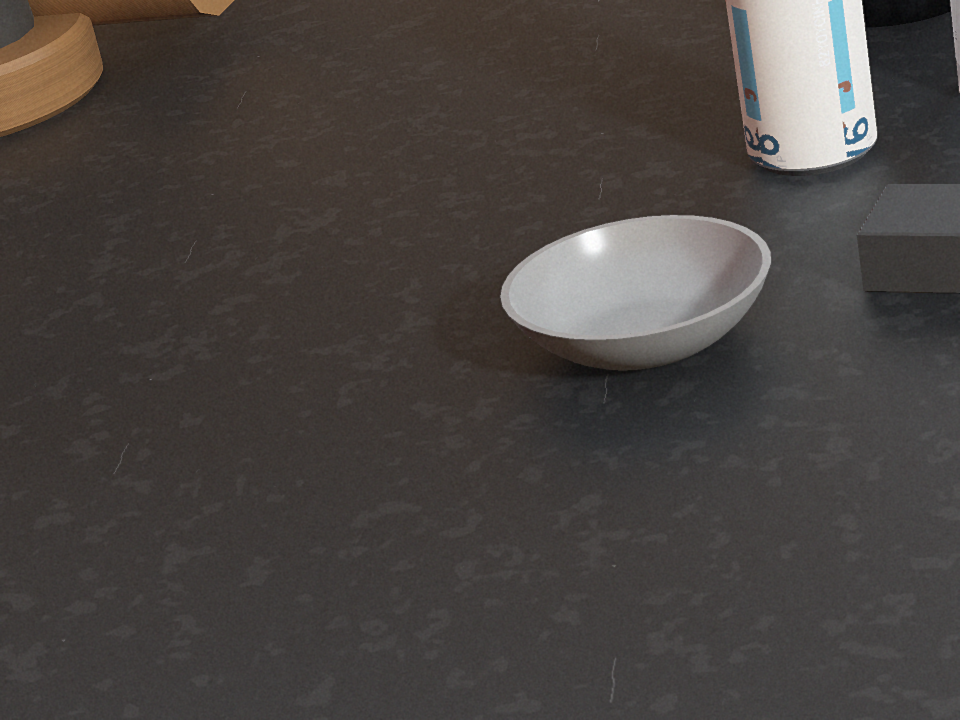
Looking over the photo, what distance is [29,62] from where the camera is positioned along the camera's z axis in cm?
117.6

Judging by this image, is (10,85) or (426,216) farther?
(10,85)

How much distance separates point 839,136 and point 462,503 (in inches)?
10.39

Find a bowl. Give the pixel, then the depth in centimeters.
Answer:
(638, 290), 88.8 centimeters

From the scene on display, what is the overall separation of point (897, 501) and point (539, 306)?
0.183 metres

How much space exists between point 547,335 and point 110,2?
472 mm

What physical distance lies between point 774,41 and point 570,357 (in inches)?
7.19

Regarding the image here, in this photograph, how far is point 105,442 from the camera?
0.871m

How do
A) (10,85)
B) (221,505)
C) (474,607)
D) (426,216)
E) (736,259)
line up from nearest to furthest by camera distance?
(474,607) < (221,505) < (736,259) < (426,216) < (10,85)

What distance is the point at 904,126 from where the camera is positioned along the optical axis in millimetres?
992

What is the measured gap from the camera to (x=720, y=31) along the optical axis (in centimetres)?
113.1

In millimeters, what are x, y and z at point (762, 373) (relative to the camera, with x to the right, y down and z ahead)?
(97, 5, 826)

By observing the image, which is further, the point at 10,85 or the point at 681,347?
the point at 10,85

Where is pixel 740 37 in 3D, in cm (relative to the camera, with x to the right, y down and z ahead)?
(10.3, -12.8, 94.9)

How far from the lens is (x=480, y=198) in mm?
1006

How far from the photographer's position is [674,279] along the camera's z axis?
0.886 m

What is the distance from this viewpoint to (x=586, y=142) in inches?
40.93

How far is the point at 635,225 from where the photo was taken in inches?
35.16
